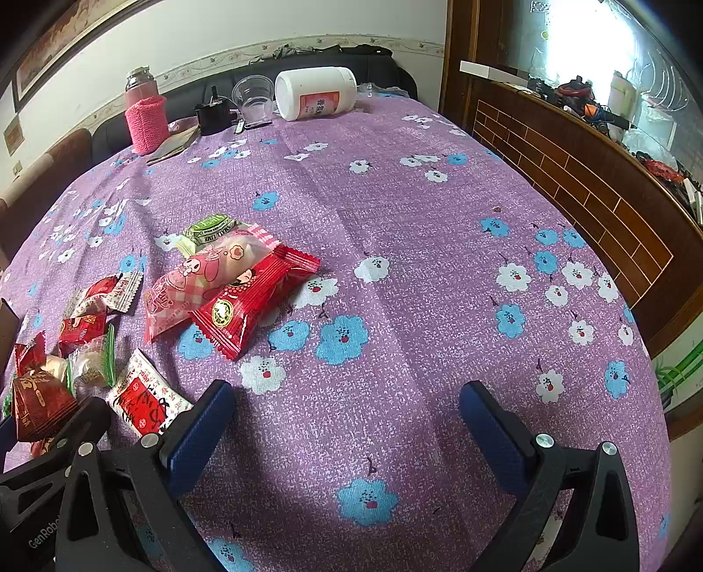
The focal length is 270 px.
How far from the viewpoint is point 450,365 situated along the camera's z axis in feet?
0.394

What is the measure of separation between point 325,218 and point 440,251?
0.270 ft

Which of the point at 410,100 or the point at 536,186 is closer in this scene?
the point at 410,100

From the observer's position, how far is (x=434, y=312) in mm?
137

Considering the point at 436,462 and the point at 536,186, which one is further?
the point at 536,186

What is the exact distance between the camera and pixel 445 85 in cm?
103.9

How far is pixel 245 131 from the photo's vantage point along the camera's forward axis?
329 mm

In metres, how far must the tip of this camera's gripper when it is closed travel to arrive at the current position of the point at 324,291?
0.047

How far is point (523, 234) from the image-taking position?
0.172m

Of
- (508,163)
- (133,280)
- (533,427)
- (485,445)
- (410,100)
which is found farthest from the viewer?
(508,163)

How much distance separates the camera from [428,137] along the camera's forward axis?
279 millimetres

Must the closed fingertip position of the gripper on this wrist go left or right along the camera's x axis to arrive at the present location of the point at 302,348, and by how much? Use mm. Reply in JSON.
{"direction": "left", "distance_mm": 22}

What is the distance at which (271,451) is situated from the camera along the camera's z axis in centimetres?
9.8

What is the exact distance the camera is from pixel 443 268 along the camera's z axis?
15.5cm

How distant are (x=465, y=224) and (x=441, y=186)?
5.2cm

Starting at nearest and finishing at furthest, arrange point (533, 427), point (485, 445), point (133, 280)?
point (485, 445), point (533, 427), point (133, 280)

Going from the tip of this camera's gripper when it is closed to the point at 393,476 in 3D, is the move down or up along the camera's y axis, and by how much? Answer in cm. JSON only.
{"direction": "down", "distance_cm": 3.3}

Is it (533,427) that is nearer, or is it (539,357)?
(533,427)

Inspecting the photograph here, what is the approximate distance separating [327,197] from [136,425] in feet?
0.646

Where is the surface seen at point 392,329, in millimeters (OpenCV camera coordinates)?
(22, 13, 131)

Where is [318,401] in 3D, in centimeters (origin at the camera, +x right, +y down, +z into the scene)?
(-1.3, 4.2, 11.1)

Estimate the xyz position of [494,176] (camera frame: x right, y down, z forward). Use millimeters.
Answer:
(147, -127, 219)

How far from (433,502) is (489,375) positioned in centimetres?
6.6

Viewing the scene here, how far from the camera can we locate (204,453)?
7.3cm

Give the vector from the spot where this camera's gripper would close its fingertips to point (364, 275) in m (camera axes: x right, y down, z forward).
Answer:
(0.009, -0.052, 0.021)

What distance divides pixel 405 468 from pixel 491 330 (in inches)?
3.32

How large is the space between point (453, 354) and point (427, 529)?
0.083 m
